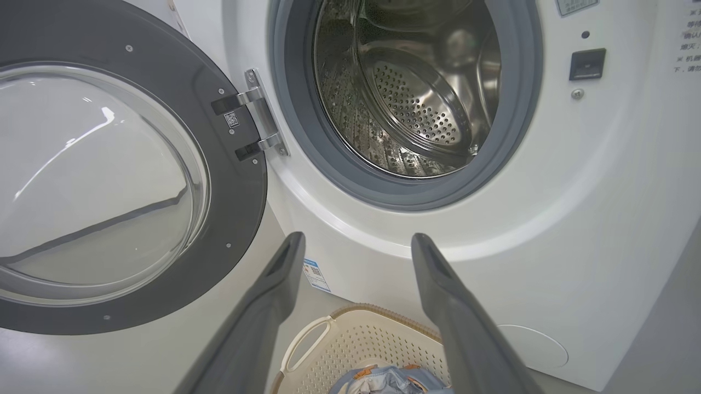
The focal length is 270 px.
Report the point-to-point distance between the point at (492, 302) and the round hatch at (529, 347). ~9.5 cm
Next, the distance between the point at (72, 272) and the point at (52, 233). ~6.4 cm
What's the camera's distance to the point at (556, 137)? ~23.6 cm
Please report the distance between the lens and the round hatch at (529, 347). ~37.7 cm
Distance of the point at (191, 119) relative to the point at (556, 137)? ~42.1 cm
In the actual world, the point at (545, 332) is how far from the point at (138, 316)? ~58.1 cm
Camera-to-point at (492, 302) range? ~36.6 cm
